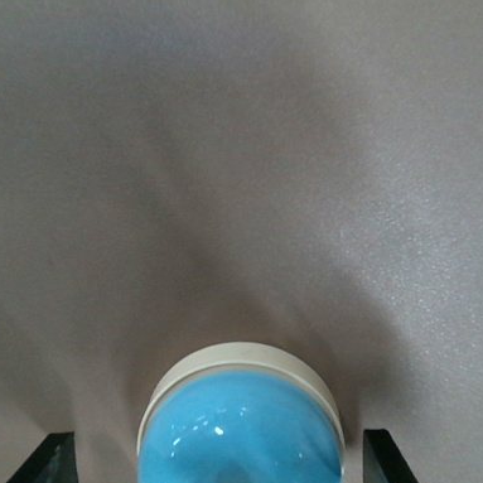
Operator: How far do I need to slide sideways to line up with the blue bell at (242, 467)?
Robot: Right 0.8 centimeters
